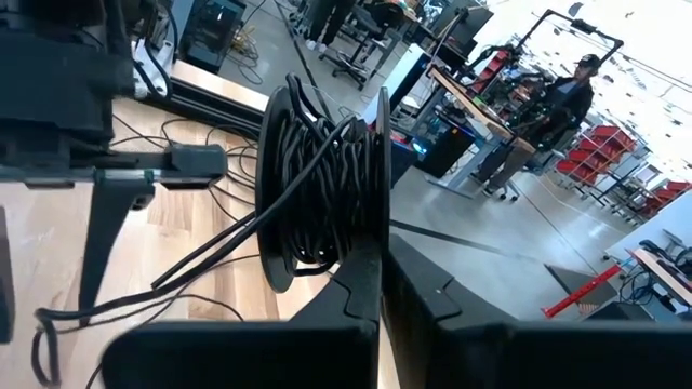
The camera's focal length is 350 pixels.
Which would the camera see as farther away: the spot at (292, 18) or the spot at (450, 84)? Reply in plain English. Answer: That's the spot at (292, 18).
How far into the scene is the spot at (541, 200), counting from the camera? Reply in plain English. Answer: 16.6 feet, roughly.
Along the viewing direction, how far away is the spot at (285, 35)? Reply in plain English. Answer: Its depth is about 14.3 feet.
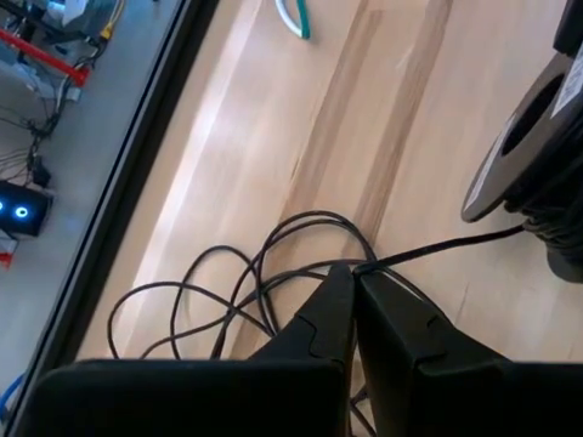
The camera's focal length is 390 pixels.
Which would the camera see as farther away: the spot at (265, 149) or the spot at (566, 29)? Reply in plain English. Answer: That's the spot at (265, 149).
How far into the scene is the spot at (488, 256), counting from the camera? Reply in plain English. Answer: 0.5 feet, roughly.
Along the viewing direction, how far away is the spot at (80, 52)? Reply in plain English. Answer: Its depth is about 8.8 feet.
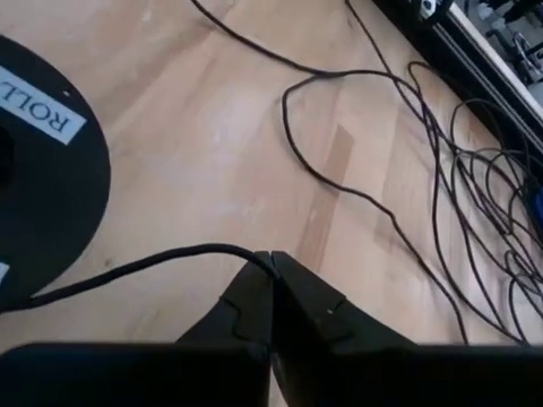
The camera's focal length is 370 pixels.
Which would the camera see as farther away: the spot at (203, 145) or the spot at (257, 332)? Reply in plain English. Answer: That's the spot at (203, 145).
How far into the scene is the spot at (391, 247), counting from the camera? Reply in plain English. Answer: 0.7 feet, roughly.
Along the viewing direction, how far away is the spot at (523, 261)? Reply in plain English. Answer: Its depth is about 1.0 feet.
